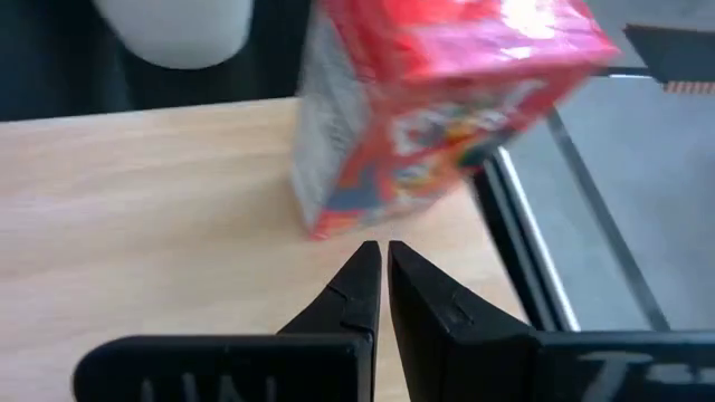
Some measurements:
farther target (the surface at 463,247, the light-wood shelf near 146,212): The surface at 463,247
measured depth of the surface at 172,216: 173 mm
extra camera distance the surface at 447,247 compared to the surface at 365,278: 117 mm
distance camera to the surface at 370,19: 92 mm
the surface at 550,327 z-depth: 217 mm
